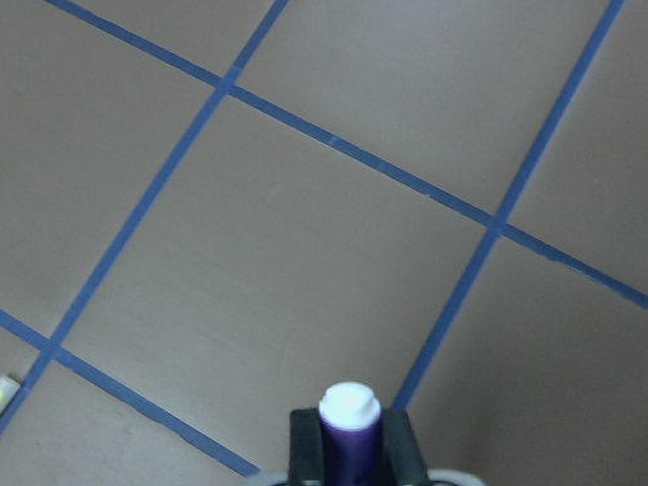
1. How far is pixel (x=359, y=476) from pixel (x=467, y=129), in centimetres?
38.2 centimetres
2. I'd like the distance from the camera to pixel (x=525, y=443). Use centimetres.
40.9 centimetres
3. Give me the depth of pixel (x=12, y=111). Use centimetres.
44.8 centimetres
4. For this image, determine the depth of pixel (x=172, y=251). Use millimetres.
428 millimetres
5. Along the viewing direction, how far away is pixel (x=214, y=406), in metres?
0.404 metres
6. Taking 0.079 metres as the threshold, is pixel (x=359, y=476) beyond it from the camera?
Yes
